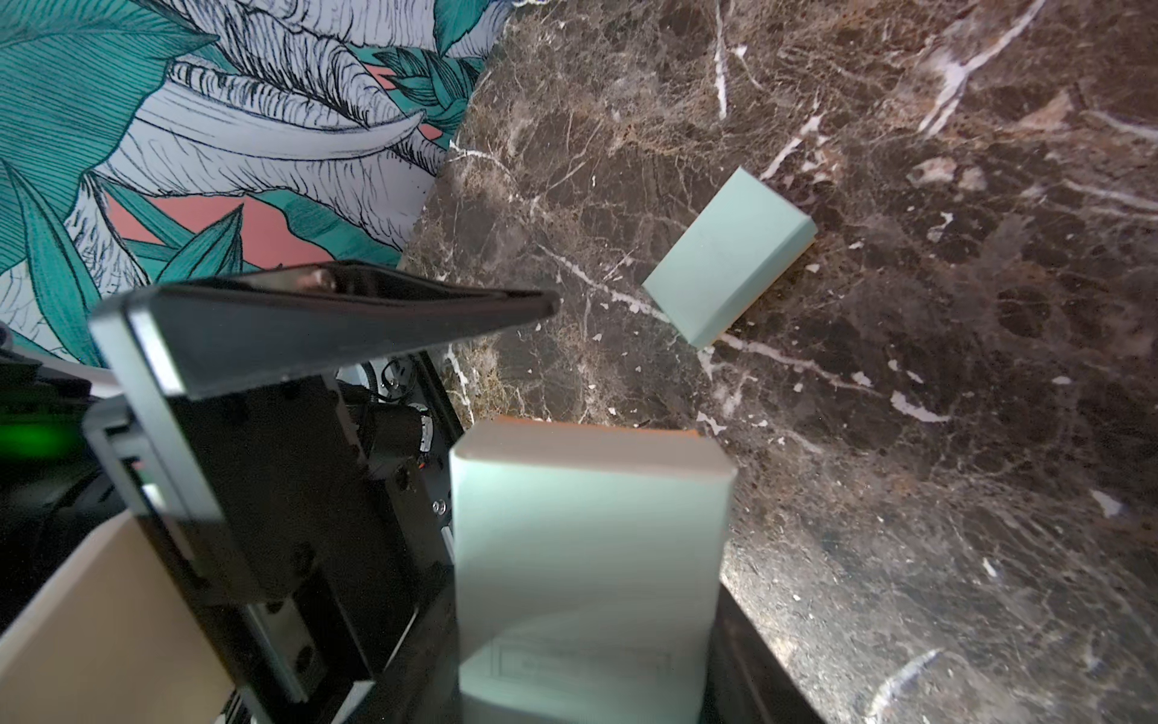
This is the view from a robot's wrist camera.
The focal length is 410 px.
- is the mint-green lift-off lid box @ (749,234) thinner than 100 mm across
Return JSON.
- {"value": true}
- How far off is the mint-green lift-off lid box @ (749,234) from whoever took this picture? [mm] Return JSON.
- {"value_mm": 212}
